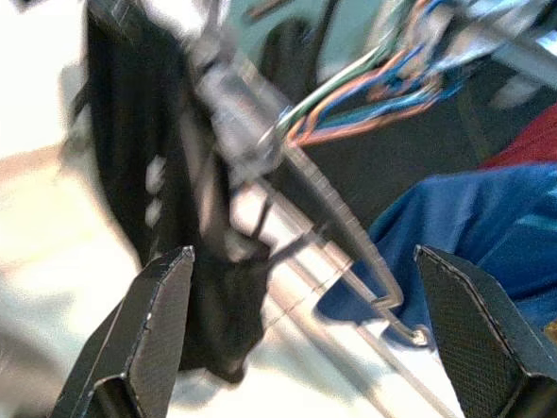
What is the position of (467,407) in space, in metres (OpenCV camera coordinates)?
(0.043, 0.045, 0.086)

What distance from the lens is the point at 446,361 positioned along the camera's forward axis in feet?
0.316

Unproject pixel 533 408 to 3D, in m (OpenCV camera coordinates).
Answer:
(0.046, 0.036, 0.068)

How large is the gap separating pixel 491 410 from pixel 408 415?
3.354 feet

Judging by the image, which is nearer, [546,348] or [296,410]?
[546,348]

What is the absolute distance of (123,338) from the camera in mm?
74

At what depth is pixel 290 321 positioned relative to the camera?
1038mm

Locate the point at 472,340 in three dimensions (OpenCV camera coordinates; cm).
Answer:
(4.2, 2.9, 8.3)

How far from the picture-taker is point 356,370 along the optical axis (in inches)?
38.88

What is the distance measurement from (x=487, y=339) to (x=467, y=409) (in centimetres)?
2.2

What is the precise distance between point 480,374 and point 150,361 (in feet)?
0.223

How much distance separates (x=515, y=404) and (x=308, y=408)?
37.60 inches

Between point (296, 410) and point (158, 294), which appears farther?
point (296, 410)

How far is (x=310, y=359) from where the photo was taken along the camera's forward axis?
3.223 ft

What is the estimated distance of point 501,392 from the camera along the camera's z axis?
7.2 centimetres

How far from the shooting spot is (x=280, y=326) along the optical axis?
1023 mm

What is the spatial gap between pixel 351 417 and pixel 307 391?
122mm

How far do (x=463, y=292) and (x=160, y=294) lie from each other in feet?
0.229

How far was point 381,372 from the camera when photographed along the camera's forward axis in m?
1.001

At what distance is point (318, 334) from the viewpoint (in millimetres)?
1031

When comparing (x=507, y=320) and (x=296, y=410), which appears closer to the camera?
(x=507, y=320)
